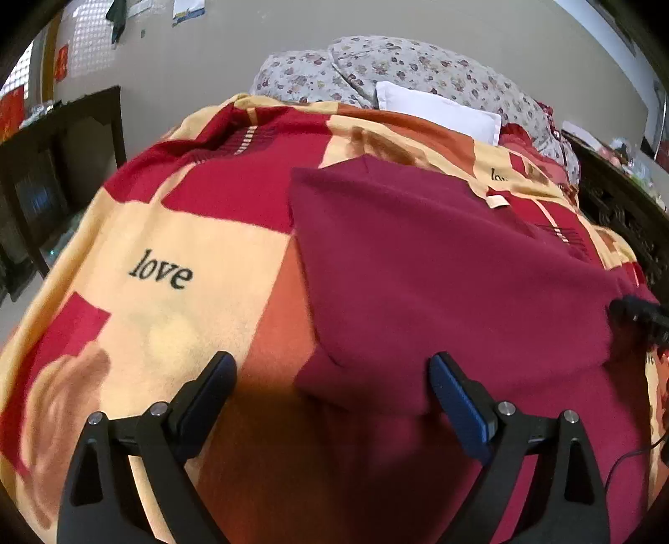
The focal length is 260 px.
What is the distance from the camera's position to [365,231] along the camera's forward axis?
0.148 metres

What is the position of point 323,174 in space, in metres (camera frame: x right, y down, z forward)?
(-0.006, -0.071, 0.161)

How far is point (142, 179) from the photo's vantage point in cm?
20.4

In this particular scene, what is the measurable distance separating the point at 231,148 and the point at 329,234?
26.5 cm

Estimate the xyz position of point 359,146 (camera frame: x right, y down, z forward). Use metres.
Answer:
(0.029, -0.147, 0.253)

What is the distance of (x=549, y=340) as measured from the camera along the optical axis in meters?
0.122

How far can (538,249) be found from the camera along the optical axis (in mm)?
147

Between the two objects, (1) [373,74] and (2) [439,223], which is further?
(1) [373,74]

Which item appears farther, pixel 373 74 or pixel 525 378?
pixel 373 74

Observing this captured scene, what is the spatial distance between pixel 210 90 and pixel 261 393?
4.275 feet

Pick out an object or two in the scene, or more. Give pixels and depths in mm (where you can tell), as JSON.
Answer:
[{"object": "dark wooden table", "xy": [57, 157]}, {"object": "maroon shirt", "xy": [439, 268], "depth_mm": 141}]

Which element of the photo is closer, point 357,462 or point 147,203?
point 357,462

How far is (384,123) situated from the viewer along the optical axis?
1.162ft

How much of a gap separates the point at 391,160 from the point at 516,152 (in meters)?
0.379

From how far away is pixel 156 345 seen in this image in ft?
0.349

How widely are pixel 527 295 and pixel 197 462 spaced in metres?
0.211

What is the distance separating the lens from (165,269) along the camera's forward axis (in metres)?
0.139

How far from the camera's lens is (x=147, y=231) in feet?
0.519
